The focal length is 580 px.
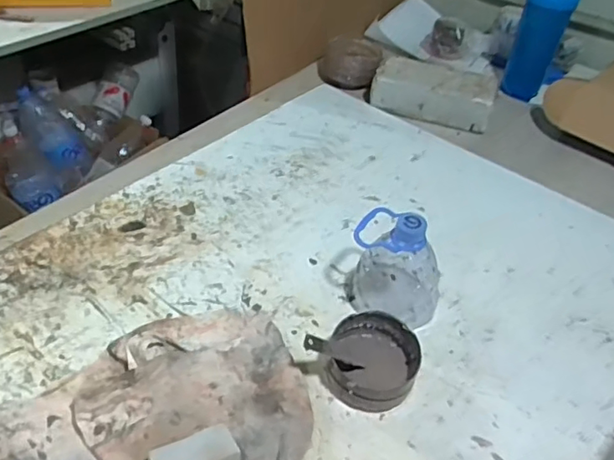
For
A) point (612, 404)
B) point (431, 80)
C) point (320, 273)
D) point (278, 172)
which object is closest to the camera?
point (612, 404)

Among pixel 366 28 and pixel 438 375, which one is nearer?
pixel 438 375

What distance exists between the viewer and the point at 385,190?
856 millimetres

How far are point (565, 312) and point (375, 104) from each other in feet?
1.69

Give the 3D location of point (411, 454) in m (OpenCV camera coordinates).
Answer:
(0.097, 0.209, 0.540)

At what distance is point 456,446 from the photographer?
54.9cm

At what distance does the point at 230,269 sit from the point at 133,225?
0.479 ft

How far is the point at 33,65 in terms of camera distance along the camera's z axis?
1.65 m

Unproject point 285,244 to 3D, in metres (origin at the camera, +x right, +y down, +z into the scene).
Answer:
(-0.027, 0.019, 0.748)

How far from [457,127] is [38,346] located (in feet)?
2.46

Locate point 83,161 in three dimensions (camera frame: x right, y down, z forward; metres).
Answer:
(-0.593, -0.181, 1.537)

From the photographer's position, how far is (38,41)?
124.6cm

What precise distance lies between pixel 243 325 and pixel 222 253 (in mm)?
130

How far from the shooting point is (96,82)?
5.668 feet

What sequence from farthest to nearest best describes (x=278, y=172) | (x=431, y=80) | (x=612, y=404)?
(x=431, y=80) > (x=278, y=172) > (x=612, y=404)

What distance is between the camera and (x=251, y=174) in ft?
2.80

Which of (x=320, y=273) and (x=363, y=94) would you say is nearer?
(x=320, y=273)

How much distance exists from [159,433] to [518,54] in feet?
3.19

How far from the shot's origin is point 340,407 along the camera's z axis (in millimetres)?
567

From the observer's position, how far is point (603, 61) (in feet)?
3.80

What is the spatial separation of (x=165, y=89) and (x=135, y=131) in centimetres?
41.4

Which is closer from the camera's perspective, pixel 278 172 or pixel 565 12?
pixel 278 172

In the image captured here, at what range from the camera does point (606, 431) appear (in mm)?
573
